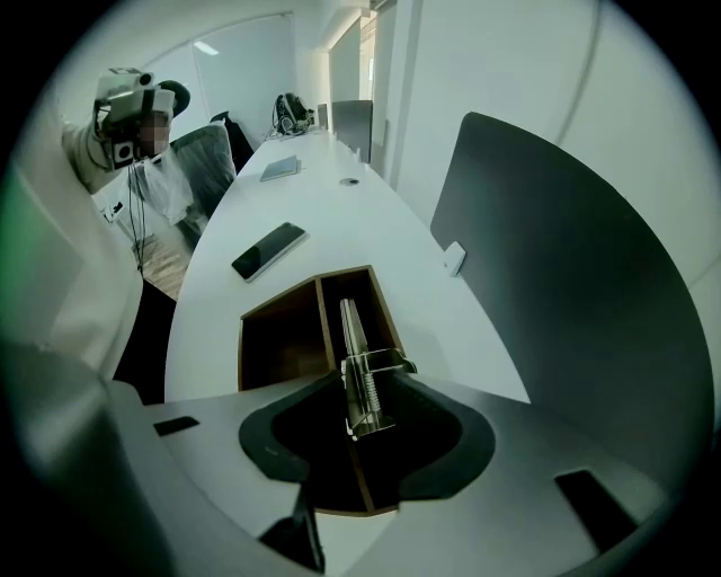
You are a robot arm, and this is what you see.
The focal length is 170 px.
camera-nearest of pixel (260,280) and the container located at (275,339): The container located at (275,339)
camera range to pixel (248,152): 1.507 m
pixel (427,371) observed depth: 0.215 m
